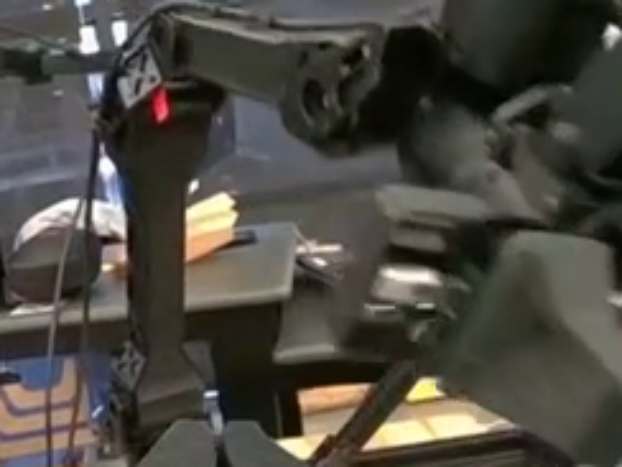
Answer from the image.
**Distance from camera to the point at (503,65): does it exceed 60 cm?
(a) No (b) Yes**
a

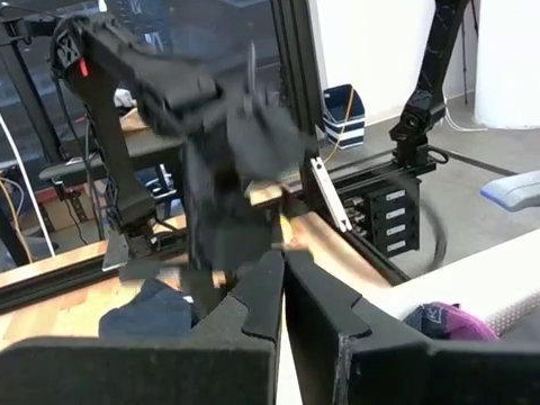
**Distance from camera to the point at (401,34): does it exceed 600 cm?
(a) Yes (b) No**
b

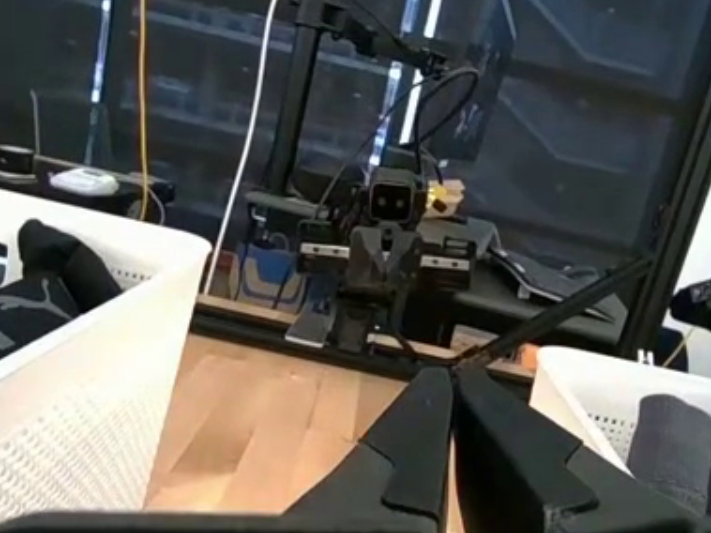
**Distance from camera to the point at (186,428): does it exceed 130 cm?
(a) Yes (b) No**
b

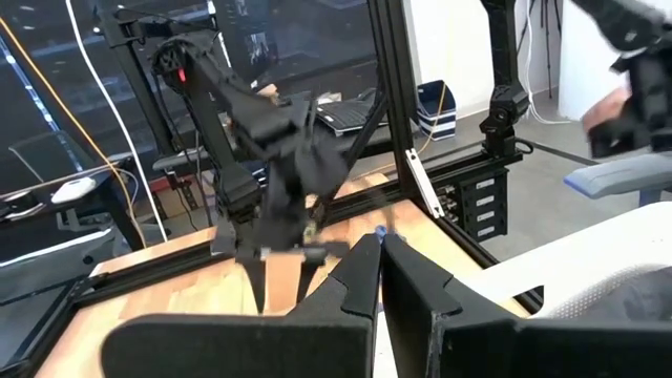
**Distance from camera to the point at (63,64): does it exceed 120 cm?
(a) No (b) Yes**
b

